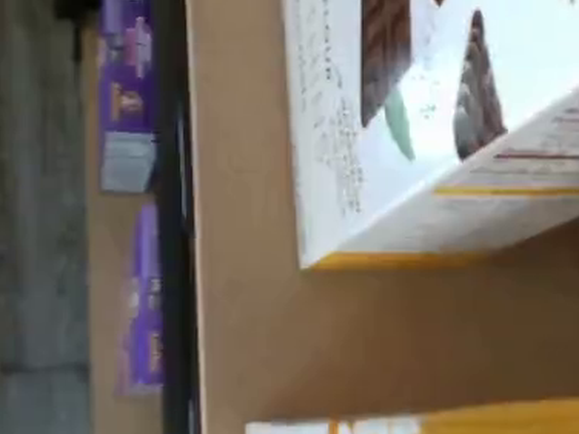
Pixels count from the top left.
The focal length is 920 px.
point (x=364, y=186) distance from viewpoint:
209 mm.
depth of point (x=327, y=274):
268 mm.
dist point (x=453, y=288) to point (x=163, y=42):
130 mm.
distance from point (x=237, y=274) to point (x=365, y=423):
118 mm.
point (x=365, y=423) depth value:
149 mm.
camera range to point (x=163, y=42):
321 mm.
